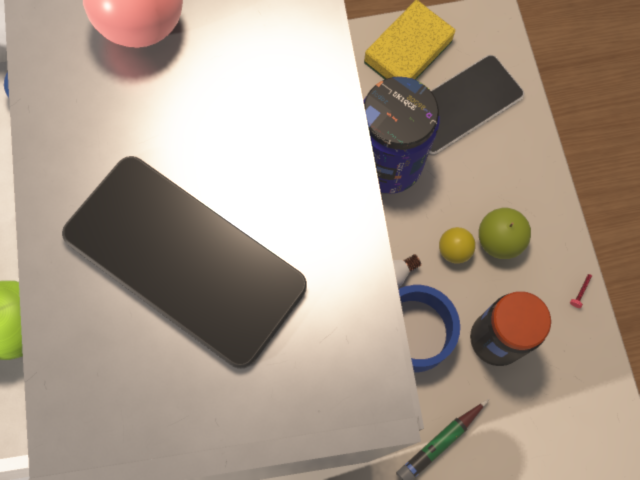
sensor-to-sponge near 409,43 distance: 1.03 meters
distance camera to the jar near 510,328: 0.84 meters
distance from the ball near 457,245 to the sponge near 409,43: 0.27 meters
